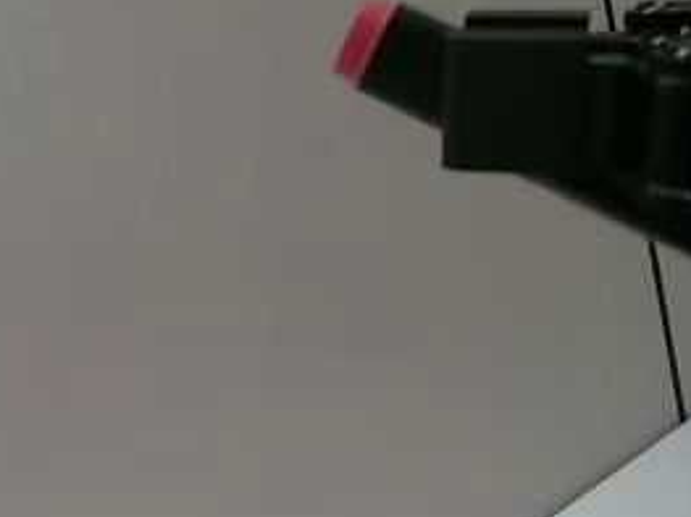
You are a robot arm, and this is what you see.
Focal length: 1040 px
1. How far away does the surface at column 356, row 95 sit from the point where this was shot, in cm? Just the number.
38.8
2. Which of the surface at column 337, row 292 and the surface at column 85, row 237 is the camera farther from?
surface at column 337, row 292
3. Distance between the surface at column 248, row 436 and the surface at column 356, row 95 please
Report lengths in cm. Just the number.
13.1
